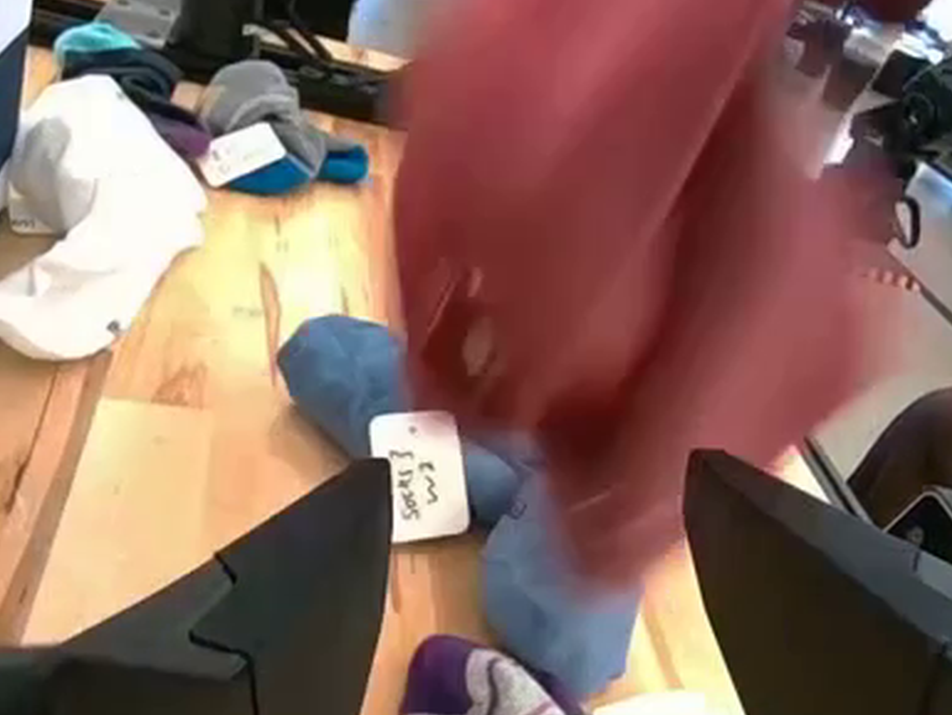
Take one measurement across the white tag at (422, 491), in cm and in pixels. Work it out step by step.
True span: about 4.9 cm
Endpoints: (410, 413), (430, 538)
Apparent span = sqrt((430 - 410)^2 + (538 - 413)^2) = 127 px
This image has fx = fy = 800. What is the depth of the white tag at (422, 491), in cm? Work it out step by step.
Depth = focal length * true span / apparent span = 800 * 4.9 / 127 = 30.9 cm
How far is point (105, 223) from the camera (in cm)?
36.1
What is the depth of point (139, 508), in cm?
29.1
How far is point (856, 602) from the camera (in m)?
0.07
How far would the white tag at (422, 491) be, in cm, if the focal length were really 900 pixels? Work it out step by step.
Depth = focal length * true span / apparent span = 900 * 4.9 / 127 = 34.7 cm
